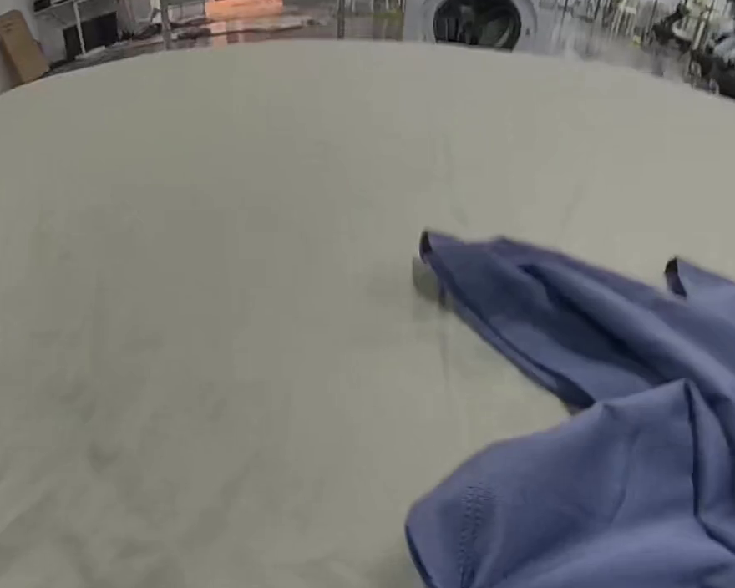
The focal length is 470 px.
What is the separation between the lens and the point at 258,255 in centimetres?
29.6

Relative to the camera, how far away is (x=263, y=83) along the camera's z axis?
605 mm

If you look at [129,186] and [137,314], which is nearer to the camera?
[137,314]

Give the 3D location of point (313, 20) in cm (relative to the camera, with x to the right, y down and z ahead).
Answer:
(-68.0, -297.6, 469.2)

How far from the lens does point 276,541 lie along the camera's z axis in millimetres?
163

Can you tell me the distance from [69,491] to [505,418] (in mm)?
199

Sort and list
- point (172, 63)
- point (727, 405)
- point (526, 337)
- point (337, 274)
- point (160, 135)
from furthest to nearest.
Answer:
point (172, 63)
point (160, 135)
point (337, 274)
point (526, 337)
point (727, 405)

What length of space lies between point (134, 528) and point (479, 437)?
153 mm

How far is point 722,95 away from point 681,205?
4.753 meters

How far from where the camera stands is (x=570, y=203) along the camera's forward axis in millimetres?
350

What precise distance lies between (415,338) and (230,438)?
103 mm

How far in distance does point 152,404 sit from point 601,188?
37.6cm

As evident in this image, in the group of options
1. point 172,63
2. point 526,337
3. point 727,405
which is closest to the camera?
point 727,405

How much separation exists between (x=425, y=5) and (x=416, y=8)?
3.8 centimetres

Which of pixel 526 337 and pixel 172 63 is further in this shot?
pixel 172 63

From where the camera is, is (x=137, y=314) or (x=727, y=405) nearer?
(x=727, y=405)

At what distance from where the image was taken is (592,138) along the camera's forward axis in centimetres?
47.2

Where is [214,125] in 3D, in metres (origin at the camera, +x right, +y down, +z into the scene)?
(-0.165, -0.182, 0.481)

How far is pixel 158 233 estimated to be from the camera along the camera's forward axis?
12.65 inches

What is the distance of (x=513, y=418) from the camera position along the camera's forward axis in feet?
0.605

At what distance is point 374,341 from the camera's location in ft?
0.783

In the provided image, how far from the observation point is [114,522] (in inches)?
6.58

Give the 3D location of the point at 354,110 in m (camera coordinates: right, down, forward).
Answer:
(-0.019, -0.200, 0.501)
